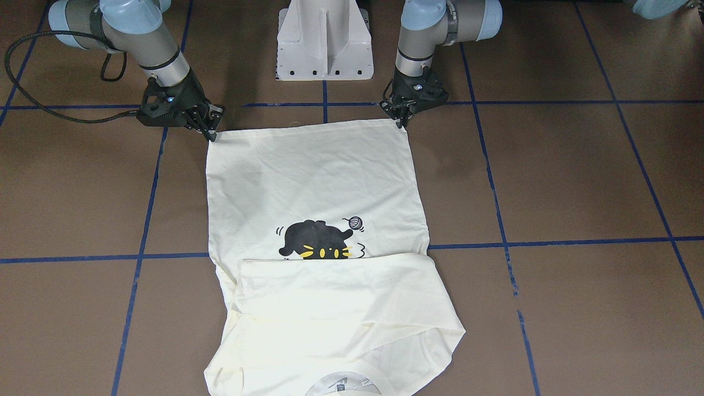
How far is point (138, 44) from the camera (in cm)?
60.8
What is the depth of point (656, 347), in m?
0.78
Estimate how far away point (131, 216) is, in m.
0.85
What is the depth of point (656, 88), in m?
1.08
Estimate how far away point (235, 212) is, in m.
0.86
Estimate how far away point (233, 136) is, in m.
0.91
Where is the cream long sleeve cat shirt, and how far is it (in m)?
(331, 284), 0.798 m
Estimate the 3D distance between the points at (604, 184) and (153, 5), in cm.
103.3
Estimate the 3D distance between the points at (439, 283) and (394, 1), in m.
0.89
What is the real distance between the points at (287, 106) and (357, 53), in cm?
26.1
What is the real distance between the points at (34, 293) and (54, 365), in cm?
15.6
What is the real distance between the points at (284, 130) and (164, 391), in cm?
61.5
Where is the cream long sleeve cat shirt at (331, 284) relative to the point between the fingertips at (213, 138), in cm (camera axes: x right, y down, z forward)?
27.2, 31.7, -6.5
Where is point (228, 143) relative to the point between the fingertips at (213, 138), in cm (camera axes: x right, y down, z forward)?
2.4, 0.5, 3.2
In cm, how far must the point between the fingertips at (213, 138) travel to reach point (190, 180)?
11.5
